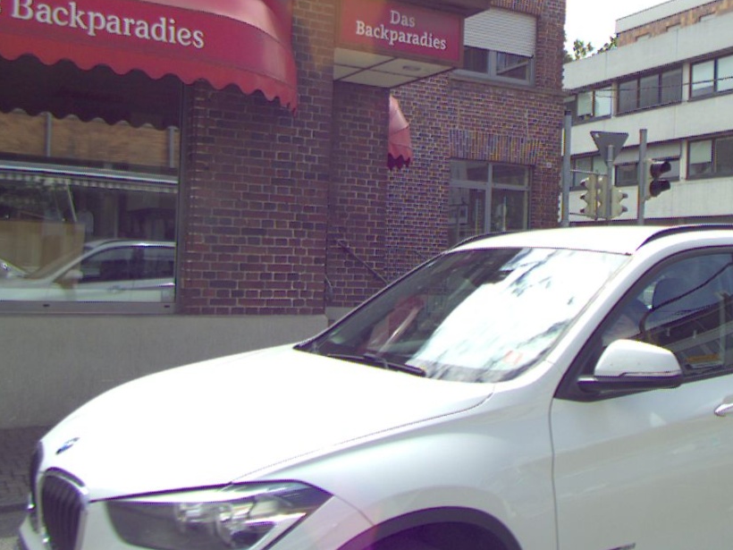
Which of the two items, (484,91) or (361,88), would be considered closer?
(361,88)

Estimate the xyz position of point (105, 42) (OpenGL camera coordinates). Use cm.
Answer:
(-184, 158, -620)

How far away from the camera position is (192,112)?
760 cm

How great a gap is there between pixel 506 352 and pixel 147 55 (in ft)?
13.2

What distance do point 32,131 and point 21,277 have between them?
10.4 m

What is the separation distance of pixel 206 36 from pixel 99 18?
0.84 metres

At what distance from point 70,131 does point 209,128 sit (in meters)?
10.6

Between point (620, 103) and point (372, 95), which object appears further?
point (620, 103)

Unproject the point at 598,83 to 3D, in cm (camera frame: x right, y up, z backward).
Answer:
(1287, 1020, -4836)

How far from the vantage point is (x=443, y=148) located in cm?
1676

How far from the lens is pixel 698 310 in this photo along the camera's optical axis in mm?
3196

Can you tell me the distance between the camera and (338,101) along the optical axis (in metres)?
9.94

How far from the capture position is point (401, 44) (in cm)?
862

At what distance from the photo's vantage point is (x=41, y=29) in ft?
19.8

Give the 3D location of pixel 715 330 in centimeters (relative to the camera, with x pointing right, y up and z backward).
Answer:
(149, -23, -374)

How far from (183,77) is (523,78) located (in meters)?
12.4

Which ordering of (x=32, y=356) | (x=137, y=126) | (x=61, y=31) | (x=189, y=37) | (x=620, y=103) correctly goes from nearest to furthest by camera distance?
(x=61, y=31)
(x=189, y=37)
(x=32, y=356)
(x=137, y=126)
(x=620, y=103)

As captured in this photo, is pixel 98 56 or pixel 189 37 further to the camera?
pixel 98 56

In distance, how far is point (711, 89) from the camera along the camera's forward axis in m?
40.3

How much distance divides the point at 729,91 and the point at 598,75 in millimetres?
9441

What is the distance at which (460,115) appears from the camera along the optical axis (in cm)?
1688

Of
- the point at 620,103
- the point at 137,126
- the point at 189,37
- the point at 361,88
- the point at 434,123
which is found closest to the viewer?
the point at 189,37

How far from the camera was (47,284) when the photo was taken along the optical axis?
294 inches
